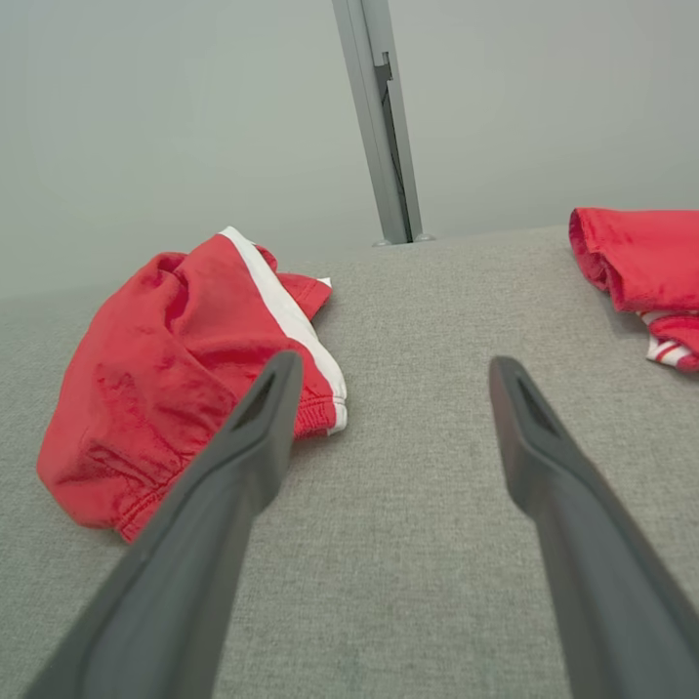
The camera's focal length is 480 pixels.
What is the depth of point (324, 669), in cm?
16.6
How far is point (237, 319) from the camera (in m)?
0.250
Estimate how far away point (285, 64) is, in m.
0.619
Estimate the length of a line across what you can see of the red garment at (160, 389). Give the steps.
Actual size ≈ 18.2 cm
Opposite edges: (39, 454), (323, 303)
Size in pixels = √((323 − 39)² + (454 − 303)²) = 322 px
